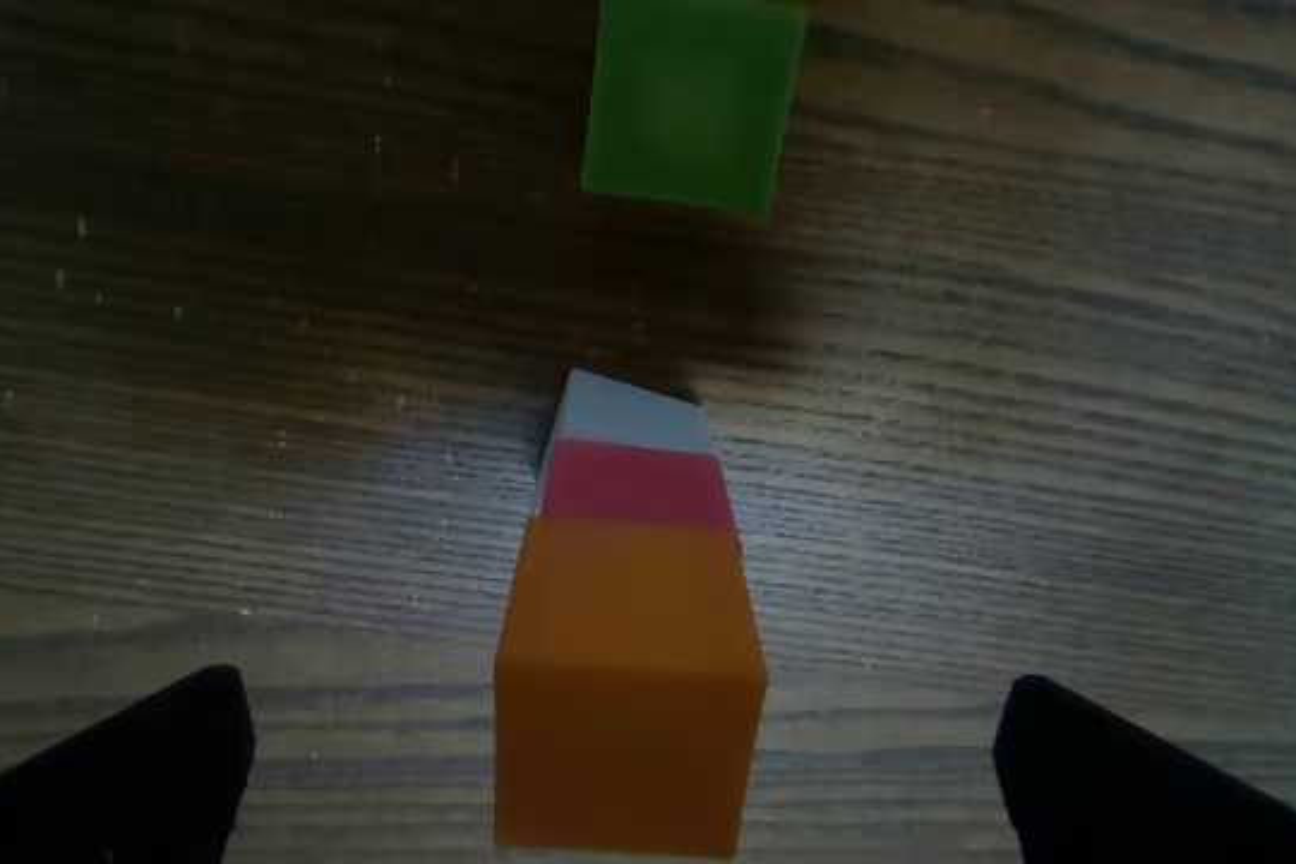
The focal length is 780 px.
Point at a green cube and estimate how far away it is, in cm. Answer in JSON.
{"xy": [694, 102], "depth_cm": 10.0}
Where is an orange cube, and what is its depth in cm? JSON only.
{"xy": [632, 697], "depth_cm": 7.5}
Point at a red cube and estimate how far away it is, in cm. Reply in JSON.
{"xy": [637, 488], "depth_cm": 10.7}
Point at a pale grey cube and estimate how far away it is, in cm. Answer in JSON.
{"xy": [632, 414], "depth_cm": 13.1}
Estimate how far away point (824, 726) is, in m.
0.17
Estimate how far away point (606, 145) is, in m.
0.10
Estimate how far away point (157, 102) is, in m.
0.12
